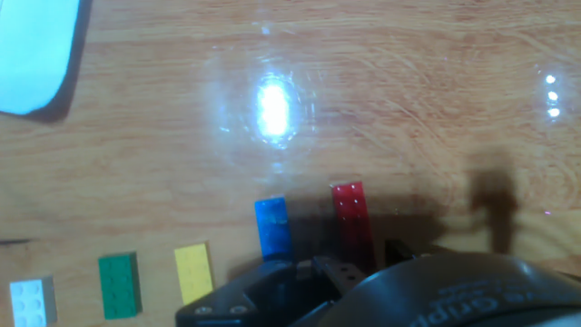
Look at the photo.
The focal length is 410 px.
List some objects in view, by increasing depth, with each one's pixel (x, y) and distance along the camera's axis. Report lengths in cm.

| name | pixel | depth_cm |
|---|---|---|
| white lego brick | [33, 301] | 21.2 |
| green lego brick | [119, 276] | 21.3 |
| yellow lego brick | [194, 274] | 21.4 |
| blue lego brick | [271, 214] | 21.6 |
| red lego brick | [349, 203] | 22.1 |

